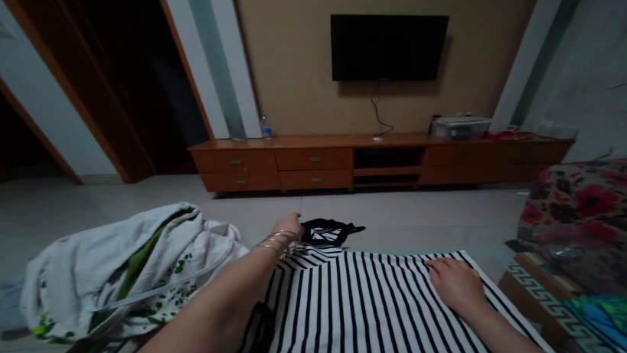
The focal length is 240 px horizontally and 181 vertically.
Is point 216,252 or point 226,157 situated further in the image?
point 226,157

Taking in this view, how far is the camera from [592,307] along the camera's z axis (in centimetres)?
26.8

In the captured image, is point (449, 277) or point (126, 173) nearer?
point (449, 277)

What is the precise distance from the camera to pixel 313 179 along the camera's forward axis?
1697 millimetres

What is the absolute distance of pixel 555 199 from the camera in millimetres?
784

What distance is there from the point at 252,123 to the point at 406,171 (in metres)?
1.221

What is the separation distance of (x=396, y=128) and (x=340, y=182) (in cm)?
77.0

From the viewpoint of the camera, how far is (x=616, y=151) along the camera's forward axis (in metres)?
1.274

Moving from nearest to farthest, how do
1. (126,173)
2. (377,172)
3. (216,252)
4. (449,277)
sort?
(449,277), (216,252), (377,172), (126,173)

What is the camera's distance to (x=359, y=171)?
1.713m

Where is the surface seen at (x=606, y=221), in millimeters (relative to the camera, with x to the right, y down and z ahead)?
(883, 173, 604)

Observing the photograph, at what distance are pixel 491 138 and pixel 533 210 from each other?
99.0 cm

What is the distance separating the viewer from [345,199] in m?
1.934

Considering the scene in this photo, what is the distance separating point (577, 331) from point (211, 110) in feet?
7.091

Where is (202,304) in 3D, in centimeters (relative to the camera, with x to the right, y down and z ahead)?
(-11.2, 17.1, 22.8)

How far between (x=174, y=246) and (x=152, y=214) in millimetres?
130

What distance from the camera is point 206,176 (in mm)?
1814

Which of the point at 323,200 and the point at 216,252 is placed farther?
the point at 323,200

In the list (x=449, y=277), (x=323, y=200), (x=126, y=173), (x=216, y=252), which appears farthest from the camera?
(x=126, y=173)

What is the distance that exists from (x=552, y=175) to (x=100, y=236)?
130.3cm

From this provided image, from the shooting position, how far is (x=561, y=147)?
158.7 cm

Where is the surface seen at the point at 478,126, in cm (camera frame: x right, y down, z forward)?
(117.0, -46.3, 167.8)

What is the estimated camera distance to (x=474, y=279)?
0.328 meters
